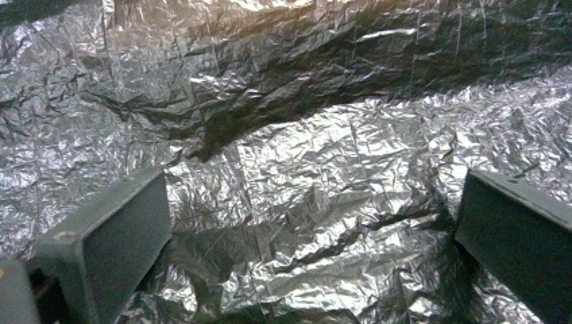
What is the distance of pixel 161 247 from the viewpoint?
3.40 inches

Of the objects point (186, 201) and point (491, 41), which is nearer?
point (186, 201)

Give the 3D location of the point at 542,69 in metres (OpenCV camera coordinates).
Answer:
(0.121, -0.043, 0.137)

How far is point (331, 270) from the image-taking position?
108 mm

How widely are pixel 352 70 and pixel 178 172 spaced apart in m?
0.087

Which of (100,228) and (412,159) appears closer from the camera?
(100,228)

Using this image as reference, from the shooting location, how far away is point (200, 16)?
0.137 meters

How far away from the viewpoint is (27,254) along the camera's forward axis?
90 mm

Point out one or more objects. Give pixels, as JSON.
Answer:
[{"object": "creased film", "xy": [304, 135]}]

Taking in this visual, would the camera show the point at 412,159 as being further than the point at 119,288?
Yes

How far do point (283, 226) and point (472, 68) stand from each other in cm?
11.3

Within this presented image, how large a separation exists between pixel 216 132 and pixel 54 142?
0.065 meters

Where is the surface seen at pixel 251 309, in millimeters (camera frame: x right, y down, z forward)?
(-12, 51, 100)

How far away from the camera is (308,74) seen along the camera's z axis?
0.422ft

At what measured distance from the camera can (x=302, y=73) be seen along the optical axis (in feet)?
0.430

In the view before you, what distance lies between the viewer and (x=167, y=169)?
0.389 ft

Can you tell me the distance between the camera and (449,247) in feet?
0.325
